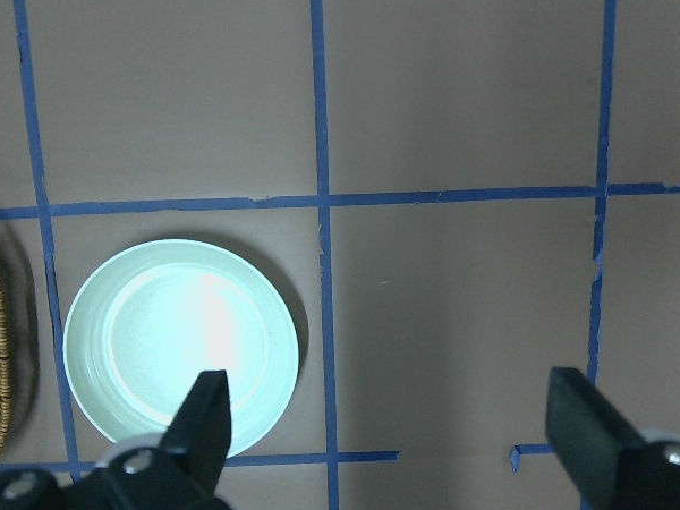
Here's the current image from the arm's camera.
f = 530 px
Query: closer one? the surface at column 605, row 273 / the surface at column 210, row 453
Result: The surface at column 210, row 453.
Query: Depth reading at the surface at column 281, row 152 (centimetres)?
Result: 44.5 centimetres.
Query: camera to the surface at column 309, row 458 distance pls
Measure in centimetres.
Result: 49.0 centimetres.
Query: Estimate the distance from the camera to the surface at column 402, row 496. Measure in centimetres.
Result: 49.6 centimetres.
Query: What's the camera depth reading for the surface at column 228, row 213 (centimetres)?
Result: 45.3 centimetres.
